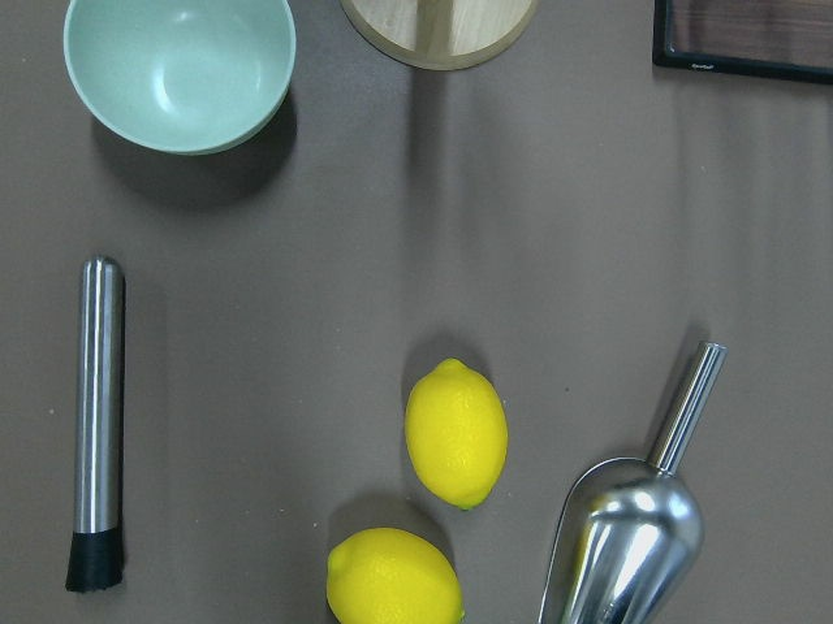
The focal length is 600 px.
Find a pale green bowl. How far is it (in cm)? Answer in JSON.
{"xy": [184, 77], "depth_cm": 40.4}
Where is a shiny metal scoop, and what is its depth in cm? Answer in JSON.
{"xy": [629, 538], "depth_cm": 39.8}
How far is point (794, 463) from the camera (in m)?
0.436
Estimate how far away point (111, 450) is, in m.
0.380
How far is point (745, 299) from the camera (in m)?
0.439
